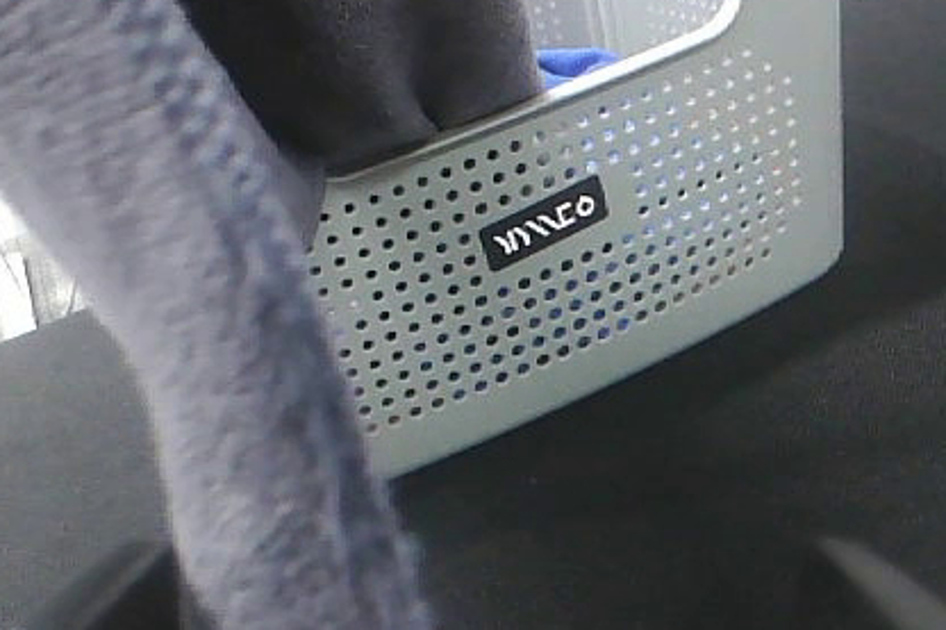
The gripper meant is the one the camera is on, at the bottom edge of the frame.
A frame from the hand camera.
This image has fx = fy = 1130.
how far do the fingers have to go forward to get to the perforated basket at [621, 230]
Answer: about 0.366 meters
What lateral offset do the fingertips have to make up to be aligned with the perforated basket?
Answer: 0.067 meters right
